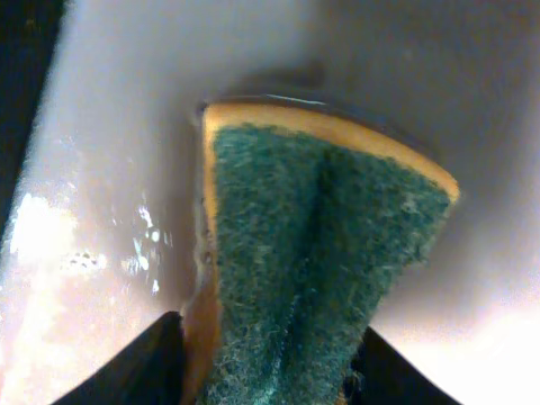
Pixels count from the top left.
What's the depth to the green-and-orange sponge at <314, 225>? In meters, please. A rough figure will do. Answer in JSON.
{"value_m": 0.07}
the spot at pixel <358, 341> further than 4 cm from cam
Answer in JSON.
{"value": true}
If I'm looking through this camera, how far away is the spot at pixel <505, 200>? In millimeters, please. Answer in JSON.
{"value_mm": 94}
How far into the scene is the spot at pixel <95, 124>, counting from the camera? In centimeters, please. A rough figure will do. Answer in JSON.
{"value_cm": 9}
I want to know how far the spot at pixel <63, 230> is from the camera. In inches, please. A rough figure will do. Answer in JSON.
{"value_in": 4}
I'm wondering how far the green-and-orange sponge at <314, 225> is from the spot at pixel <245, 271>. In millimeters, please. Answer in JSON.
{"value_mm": 16}
